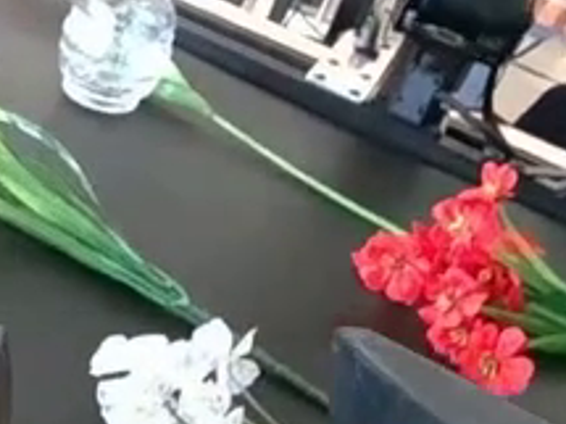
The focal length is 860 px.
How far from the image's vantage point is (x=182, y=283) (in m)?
0.44

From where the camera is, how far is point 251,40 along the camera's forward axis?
0.76m

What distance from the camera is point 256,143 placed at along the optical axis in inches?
23.99

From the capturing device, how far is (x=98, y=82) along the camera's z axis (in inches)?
22.18

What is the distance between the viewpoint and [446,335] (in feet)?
1.56

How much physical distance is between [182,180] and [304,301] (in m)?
0.12

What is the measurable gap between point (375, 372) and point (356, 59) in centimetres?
72.4

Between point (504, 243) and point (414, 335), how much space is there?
0.07 meters

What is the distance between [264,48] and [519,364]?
39.3 centimetres

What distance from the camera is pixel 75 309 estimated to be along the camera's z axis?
15.34 inches

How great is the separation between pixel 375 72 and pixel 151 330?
0.44 metres

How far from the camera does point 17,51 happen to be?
0.60 meters

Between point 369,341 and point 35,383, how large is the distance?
0.883 ft

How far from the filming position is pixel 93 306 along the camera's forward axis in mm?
397

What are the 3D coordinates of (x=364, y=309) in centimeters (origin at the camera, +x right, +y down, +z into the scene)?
(4.2, 5.4, 48.7)

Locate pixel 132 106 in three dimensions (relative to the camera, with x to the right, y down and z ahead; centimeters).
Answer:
(-10.5, -7.3, 58.6)

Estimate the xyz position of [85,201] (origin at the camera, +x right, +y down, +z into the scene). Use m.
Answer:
(-0.111, -0.006, 0.469)

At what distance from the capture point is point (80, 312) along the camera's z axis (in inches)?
15.33
